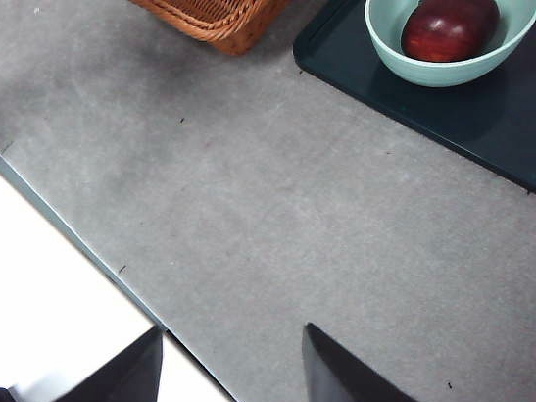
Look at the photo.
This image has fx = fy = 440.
> To reach the bowl near <386, 15> from the image centre, should the gripper move towards or away from the image's right edge?
Towards
> Would the dark tray near <482, 118> mostly fit inside a crop of the image's right half?
Yes
> Suppose another picture is butted against this photo's left edge. Is the bowl near <386, 15> nearer that shared border than the opposite edge?
No
